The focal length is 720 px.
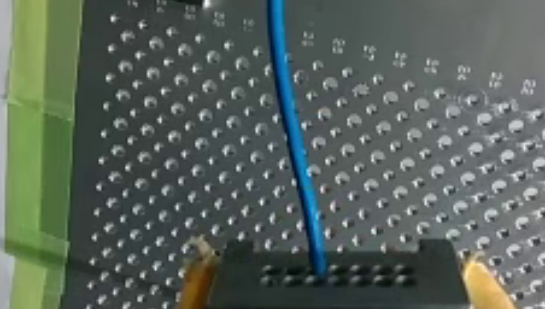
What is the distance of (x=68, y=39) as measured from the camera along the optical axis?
20.07 inches

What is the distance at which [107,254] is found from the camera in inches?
21.56

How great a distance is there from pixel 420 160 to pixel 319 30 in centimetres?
10.5

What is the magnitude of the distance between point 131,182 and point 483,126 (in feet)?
0.812

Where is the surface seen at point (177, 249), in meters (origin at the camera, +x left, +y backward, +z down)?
(0.069, -0.529, 0.069)

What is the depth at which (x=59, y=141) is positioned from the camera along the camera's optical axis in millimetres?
534

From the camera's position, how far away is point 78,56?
0.512 m

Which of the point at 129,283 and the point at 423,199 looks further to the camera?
the point at 129,283

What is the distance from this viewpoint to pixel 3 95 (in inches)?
21.13

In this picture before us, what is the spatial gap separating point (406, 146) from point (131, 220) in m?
0.208

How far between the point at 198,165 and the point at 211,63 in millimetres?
71

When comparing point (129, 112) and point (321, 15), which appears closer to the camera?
point (321, 15)

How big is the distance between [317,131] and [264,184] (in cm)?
5.4

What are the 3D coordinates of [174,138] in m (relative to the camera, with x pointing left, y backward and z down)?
(0.067, -0.508, -0.011)

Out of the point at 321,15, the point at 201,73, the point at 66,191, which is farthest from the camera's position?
the point at 66,191

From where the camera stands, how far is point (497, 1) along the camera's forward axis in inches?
16.75

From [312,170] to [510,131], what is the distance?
0.131m

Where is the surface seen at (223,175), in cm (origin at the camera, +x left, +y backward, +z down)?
(3.4, -50.5, 1.4)

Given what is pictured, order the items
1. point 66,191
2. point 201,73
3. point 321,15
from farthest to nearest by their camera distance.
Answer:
point 66,191 → point 201,73 → point 321,15

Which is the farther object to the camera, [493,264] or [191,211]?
[191,211]

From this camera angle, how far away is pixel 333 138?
1.557ft

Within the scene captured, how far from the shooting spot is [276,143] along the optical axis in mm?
489

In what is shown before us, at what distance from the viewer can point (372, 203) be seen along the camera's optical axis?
479 millimetres
